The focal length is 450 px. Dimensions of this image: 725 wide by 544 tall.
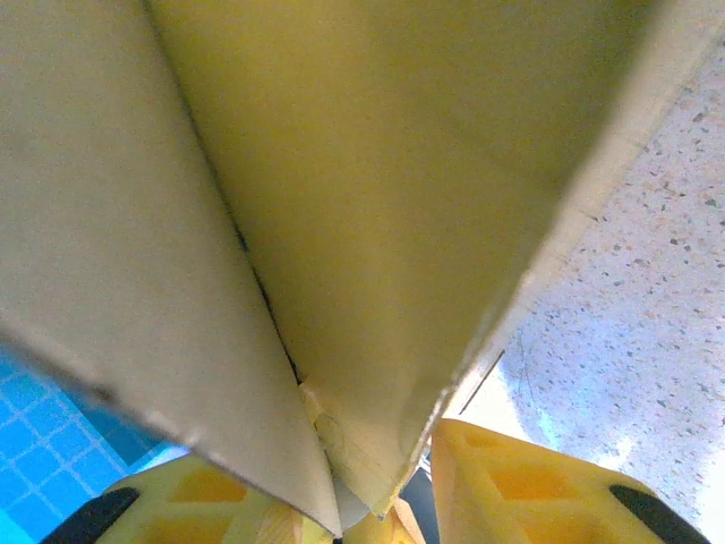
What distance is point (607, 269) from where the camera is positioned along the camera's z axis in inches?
7.21

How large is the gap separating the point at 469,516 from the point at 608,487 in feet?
0.07

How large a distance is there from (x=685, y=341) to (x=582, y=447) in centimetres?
13.5

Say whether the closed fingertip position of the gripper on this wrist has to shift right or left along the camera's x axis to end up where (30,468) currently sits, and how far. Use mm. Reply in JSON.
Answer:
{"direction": "left", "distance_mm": 363}

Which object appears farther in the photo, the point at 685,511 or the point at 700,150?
the point at 685,511

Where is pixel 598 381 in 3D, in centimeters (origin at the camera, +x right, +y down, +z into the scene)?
(12.3, 5.5, 23.0)

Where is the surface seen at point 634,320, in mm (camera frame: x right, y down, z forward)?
(115, 19, 187)

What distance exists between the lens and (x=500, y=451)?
0.07 metres

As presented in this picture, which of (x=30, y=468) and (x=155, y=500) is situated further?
(x=30, y=468)

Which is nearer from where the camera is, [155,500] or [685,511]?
[155,500]

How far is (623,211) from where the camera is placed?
16.1cm

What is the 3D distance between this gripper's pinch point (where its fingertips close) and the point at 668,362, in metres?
0.16

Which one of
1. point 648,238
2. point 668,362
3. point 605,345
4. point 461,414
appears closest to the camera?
point 648,238

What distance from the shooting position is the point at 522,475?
7.1 centimetres

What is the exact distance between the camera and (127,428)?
0.52 metres

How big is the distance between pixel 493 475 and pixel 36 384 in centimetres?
56.4

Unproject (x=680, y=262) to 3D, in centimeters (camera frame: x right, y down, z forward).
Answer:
(11.2, -0.5, 15.6)

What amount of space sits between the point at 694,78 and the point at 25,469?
2.079 ft

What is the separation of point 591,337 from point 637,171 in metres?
0.09

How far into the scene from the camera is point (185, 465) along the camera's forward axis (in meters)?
0.07

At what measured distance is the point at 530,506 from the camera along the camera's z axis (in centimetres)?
5.9

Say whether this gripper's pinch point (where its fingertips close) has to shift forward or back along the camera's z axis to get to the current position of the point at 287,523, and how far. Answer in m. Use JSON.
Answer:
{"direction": "back", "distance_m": 0.025}

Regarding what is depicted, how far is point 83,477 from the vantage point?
49.5cm

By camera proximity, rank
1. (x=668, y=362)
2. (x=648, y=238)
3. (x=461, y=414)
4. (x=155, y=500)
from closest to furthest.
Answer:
(x=155, y=500) < (x=648, y=238) < (x=668, y=362) < (x=461, y=414)

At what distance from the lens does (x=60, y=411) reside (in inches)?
19.19

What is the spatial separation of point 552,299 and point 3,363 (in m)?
0.54

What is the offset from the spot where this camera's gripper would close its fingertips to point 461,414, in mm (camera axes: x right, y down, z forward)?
(90, 94, 320)
